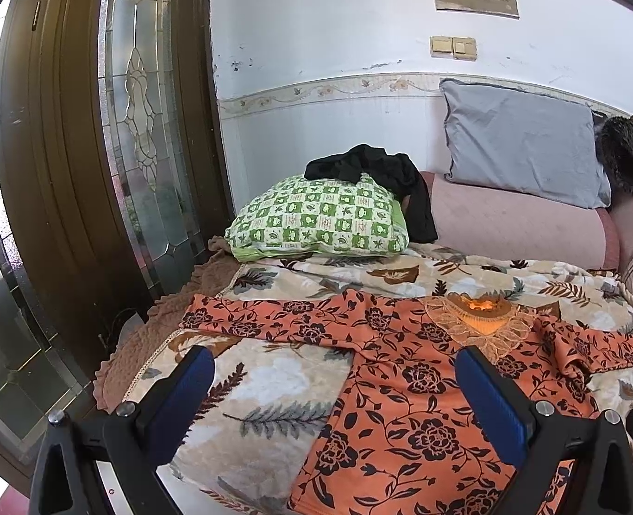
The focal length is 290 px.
### What's the distance between point (398, 260) and point (255, 55) in metres?
It comes to 1.106 meters.

### From where the camera is, is point (398, 260) the more distant one compared to point (460, 318)?
yes

### For this image, determine the depth of point (562, 219). [metres]
Close to 0.626 meters.

